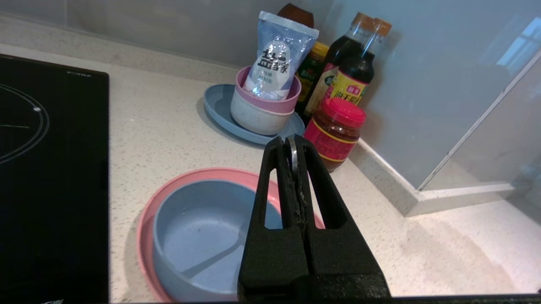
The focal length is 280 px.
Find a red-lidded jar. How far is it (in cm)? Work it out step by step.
Pixel: (336, 131)
Endpoints: (311, 118), (354, 146)
Size in the image = √((354 − 311)² + (146 − 118)²) = 51 px
Real size ≈ 8.5 cm
Depth = focal length × real size ÷ size in the image = 280 × 8.5 ÷ 51 = 46.7 cm
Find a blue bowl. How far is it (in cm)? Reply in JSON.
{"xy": [198, 236], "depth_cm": 27.8}
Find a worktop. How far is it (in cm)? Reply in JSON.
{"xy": [169, 127], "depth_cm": 43.1}
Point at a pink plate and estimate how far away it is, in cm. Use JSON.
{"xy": [146, 220], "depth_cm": 25.9}
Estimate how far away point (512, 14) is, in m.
0.355
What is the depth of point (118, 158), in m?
0.340
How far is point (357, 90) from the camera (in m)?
0.497
